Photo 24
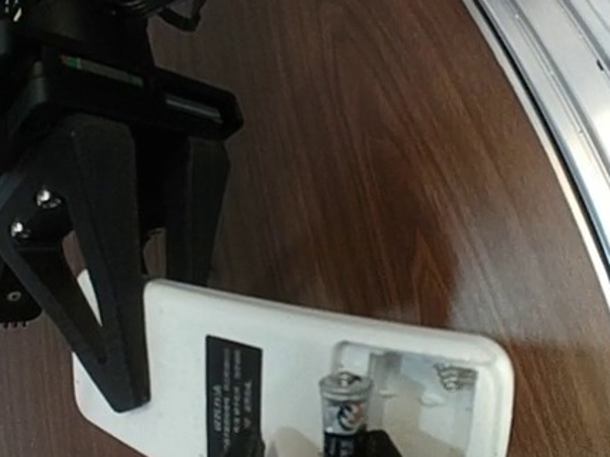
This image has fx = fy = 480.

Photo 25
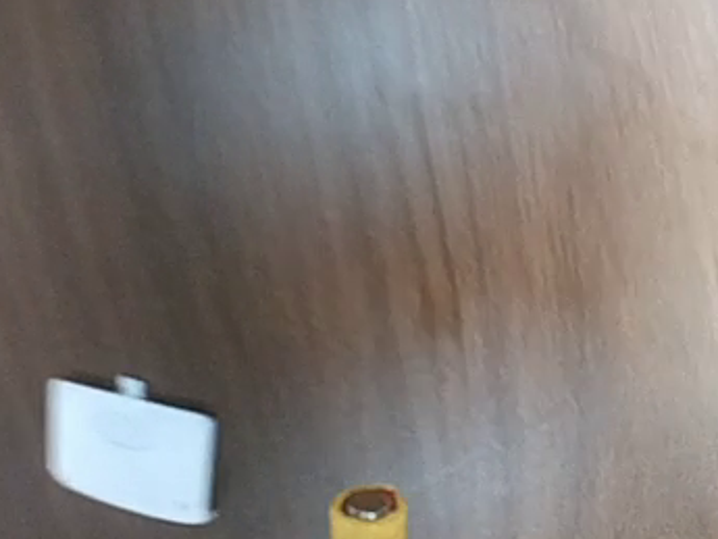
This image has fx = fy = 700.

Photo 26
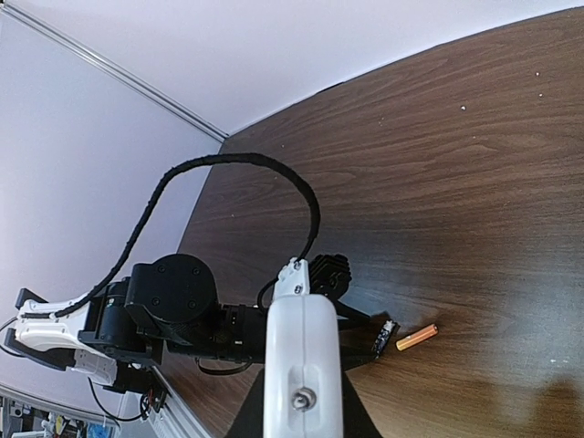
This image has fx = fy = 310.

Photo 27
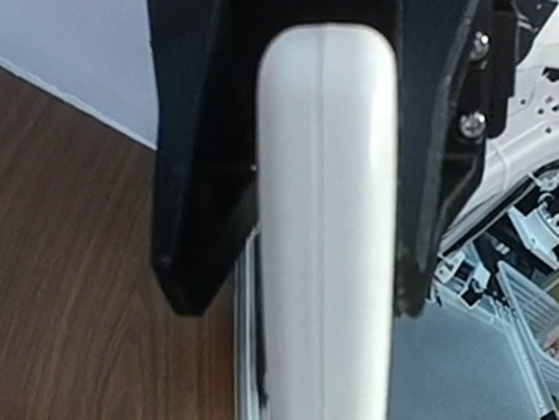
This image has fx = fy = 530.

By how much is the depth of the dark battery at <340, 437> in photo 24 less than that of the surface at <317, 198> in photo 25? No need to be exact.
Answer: 7 cm.
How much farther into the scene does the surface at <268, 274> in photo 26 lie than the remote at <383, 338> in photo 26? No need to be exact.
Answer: 20 cm.
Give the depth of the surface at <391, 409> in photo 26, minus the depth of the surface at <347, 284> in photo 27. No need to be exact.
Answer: 20 cm.
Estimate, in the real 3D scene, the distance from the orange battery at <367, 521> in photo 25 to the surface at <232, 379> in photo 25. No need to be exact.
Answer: 9 cm.
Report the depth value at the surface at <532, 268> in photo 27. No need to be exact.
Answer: 119 cm.
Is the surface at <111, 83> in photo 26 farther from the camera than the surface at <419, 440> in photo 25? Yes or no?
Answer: Yes.
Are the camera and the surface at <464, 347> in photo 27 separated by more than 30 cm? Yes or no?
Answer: Yes.
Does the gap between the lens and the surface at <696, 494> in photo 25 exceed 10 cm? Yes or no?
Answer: Yes.
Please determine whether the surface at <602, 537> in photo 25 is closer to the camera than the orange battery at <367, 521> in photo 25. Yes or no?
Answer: No.
